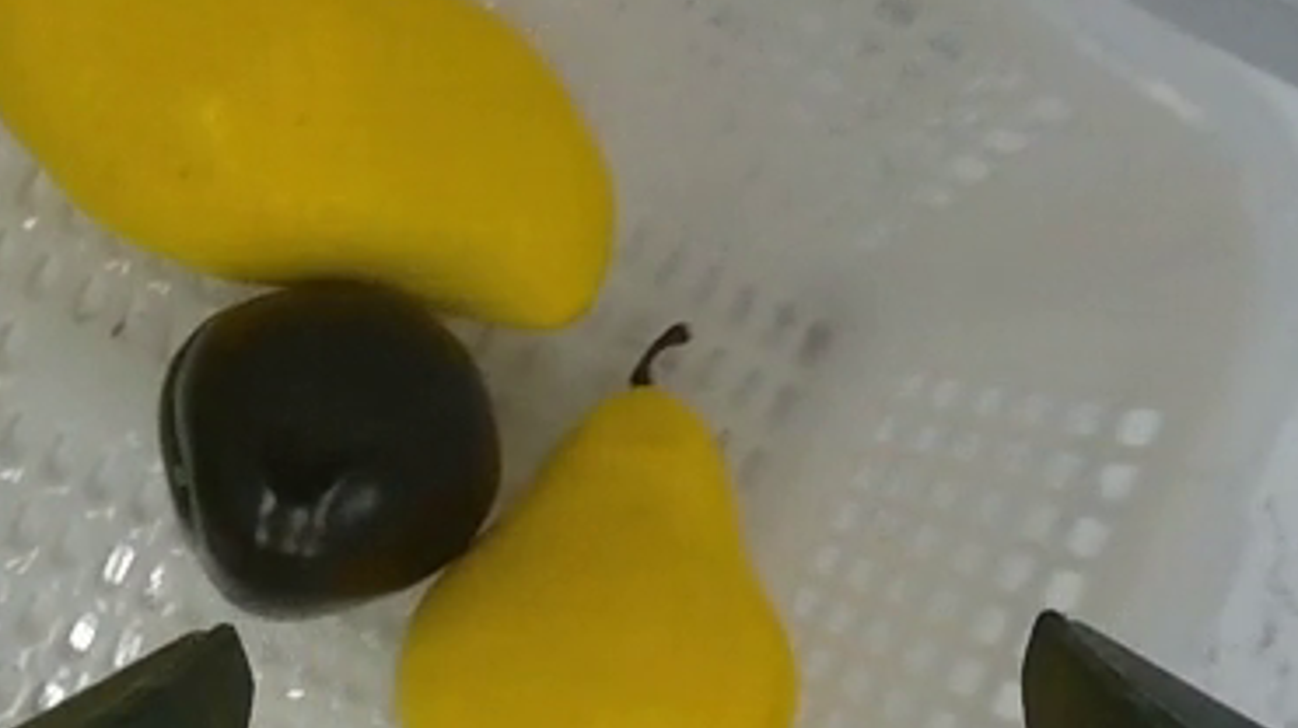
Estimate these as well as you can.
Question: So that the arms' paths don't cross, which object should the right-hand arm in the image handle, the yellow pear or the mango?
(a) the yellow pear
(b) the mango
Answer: a

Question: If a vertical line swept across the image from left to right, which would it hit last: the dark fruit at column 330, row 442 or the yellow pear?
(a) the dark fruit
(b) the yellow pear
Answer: b

